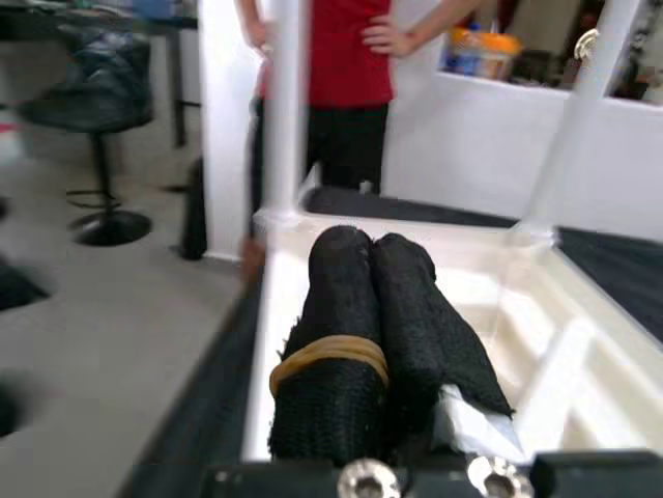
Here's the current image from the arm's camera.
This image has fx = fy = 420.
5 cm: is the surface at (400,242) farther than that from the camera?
Yes
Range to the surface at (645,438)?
28.6 cm
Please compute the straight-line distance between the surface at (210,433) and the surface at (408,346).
27.1 cm
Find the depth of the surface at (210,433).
29.1 cm
